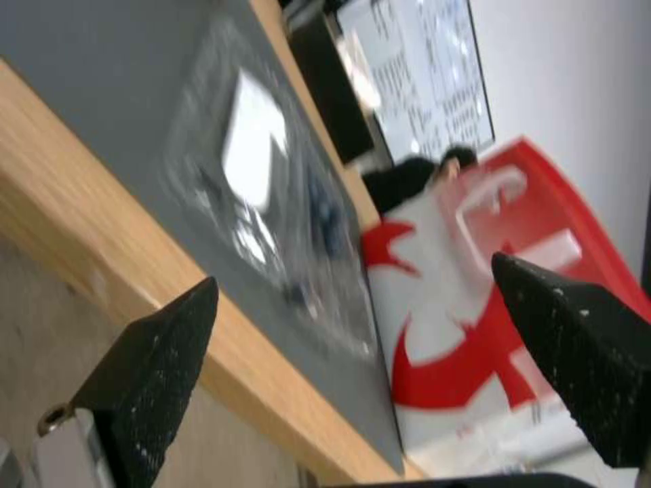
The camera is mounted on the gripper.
Input: distance camera pixel x=295, y=224
(in inches) Roughly is fine.
Output: The z-distance from the camera to pixel x=295, y=224 is 10 in.
Input: distance camera pixel x=581, y=46
(in inches) Roughly is fine.
Output: The z-distance from the camera to pixel x=581, y=46 is 99 in.
Input: distance camera pixel x=630, y=410
(in inches) Roughly is fine.
Output: The z-distance from the camera to pixel x=630, y=410 is 3 in.
Input: distance camera pixel x=82, y=400
(in inches) Roughly is fine.
Output: The z-distance from the camera to pixel x=82, y=400 is 3 in.
Input: distance camera pixel x=629, y=151
(in inches) Roughly is fine.
Output: The z-distance from the camera to pixel x=629, y=151 is 115 in.
Input: distance camera pixel x=427, y=239
(in inches) Roughly is fine.
Output: The z-distance from the camera to pixel x=427, y=239 is 20 in.
Input: What's the camera depth reading for pixel x=129, y=295? (in inches) Roughly is fine.
Output: The distance between the lens and pixel x=129, y=295 is 6 in.
Input: Determine the distance from pixel x=295, y=224 to pixel x=581, y=46. (in inches) Roughly is fine.
Output: The direct distance between pixel x=295, y=224 and pixel x=581, y=46 works out to 126 in.
